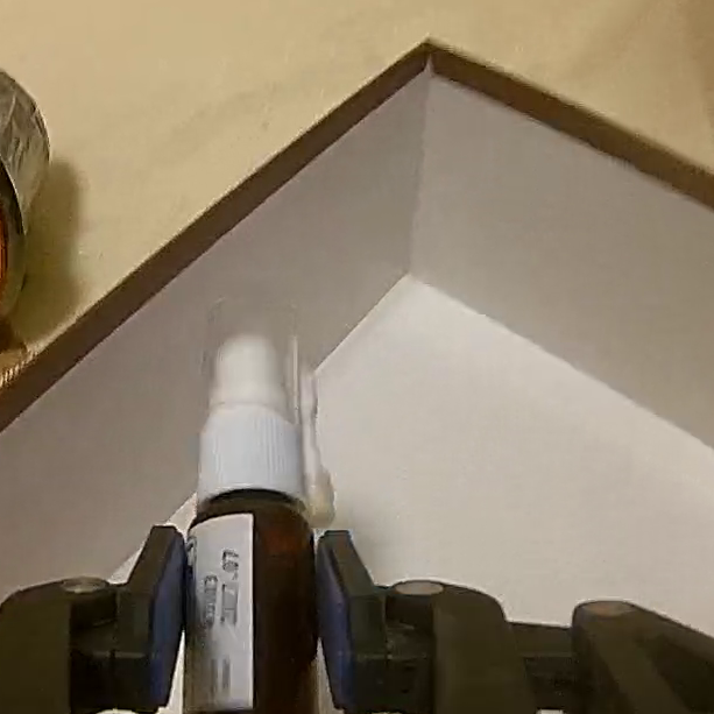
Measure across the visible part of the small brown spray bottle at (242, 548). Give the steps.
Physical size ≈ 2.0 cm
Edges: (189, 548), (312, 548)
Size in the image = 312 - 189 = 123 px
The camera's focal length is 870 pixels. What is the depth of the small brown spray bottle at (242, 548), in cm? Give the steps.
Depth = focal length * physical size / size in the image = 870 * 2.0 / 123 = 14.1 cm
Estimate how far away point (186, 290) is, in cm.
24.2
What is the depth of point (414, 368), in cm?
34.4
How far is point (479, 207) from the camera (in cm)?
32.0
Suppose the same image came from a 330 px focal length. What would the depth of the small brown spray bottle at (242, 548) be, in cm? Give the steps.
Depth = focal length * physical size / size in the image = 330 * 2.0 / 123 = 5.4 cm
